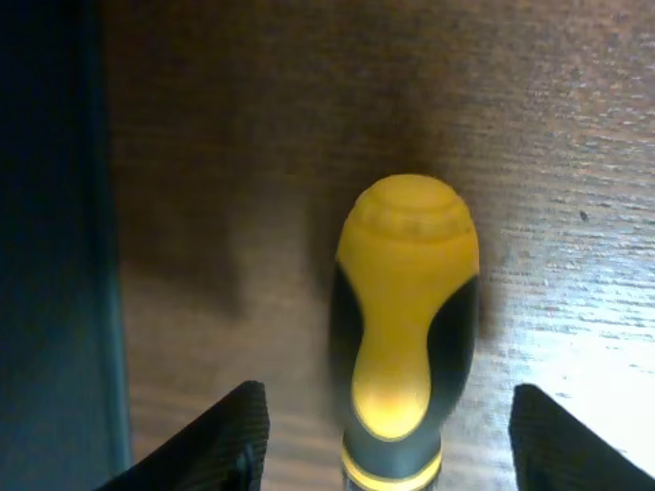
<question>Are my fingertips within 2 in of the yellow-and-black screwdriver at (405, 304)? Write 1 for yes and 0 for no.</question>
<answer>1</answer>
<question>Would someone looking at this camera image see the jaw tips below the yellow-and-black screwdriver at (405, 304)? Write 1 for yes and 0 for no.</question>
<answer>1</answer>
